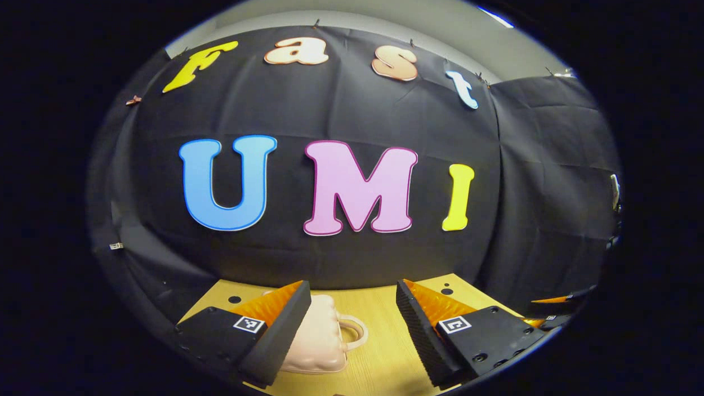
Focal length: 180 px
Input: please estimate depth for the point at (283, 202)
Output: 50.0 cm
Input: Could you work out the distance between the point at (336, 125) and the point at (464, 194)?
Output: 60.4 cm
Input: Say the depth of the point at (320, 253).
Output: 56.6 cm
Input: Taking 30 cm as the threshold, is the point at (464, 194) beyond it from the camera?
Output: Yes
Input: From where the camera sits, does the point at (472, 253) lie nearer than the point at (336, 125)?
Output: No
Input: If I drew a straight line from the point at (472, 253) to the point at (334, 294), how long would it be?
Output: 71.5 cm
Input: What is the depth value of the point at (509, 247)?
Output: 68.5 cm
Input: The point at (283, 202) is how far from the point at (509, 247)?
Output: 112.6 cm
